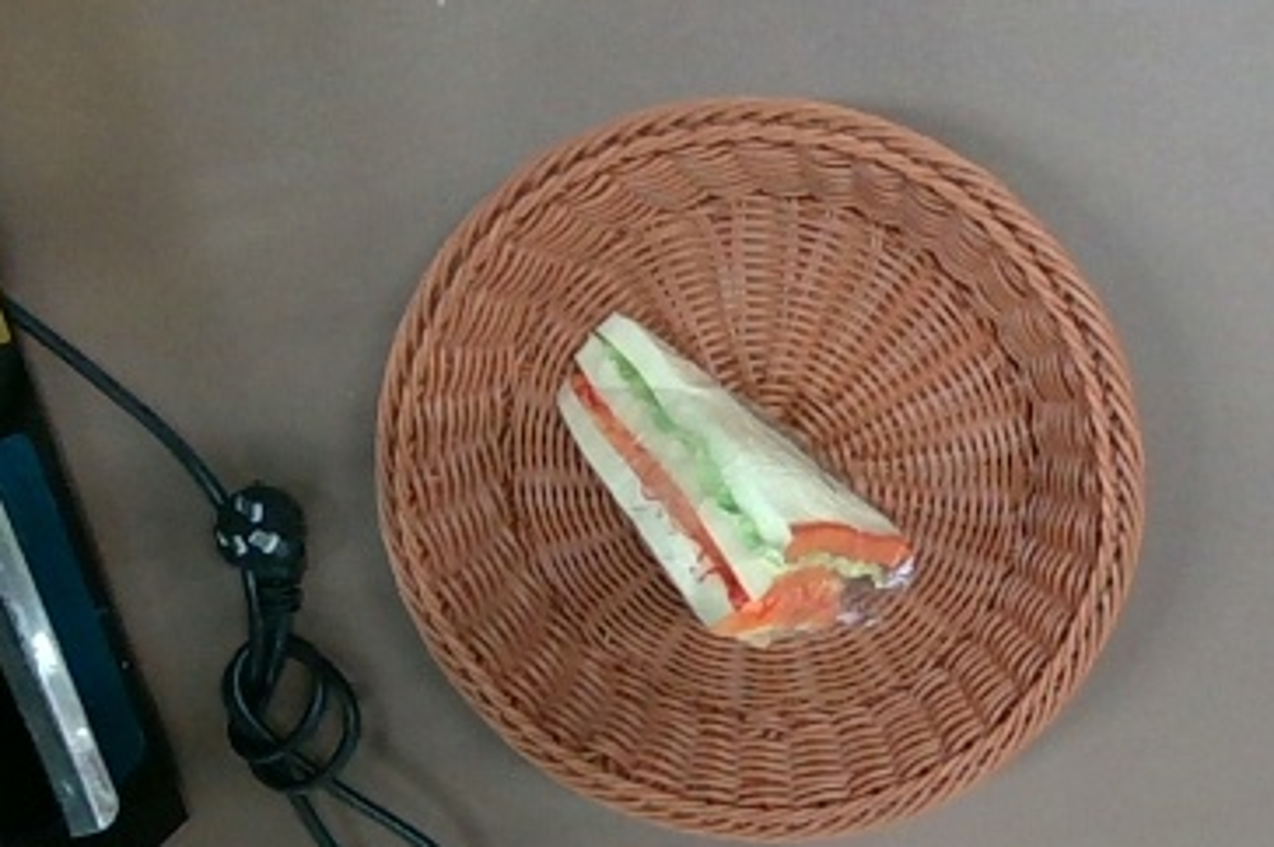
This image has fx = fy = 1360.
The physical width of the basket comes out to 29.1 centimetres.
The wedge sits 46.4 centimetres from the camera.
The basket appears at a camera distance of 55.5 centimetres.
